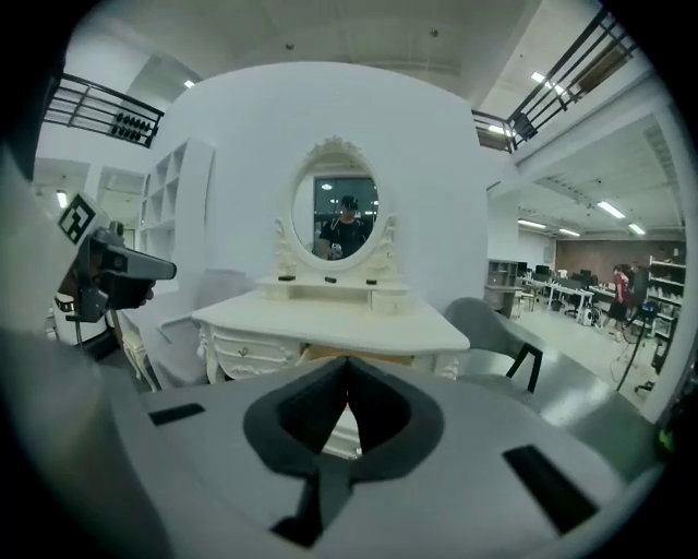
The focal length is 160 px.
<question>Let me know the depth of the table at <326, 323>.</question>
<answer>approx. 20.7 inches</answer>
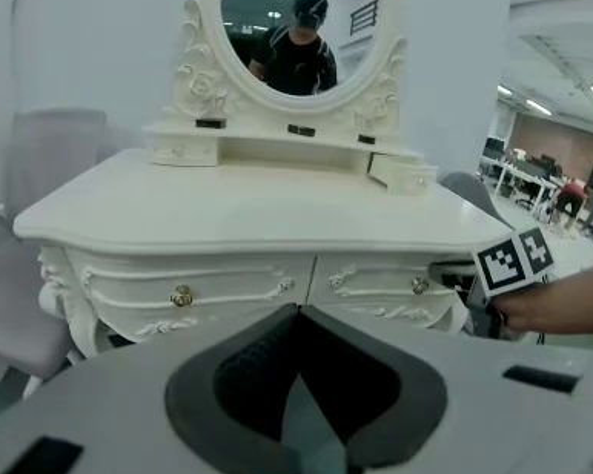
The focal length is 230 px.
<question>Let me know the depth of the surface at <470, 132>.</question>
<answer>approx. 28.4 inches</answer>
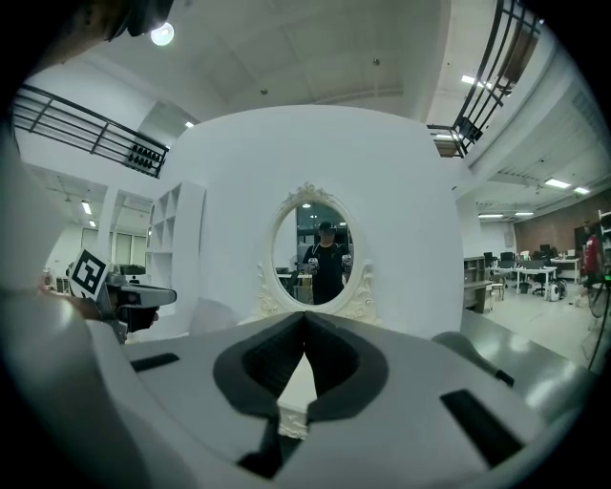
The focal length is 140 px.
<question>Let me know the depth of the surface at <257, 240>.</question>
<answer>approx. 34.6 inches</answer>
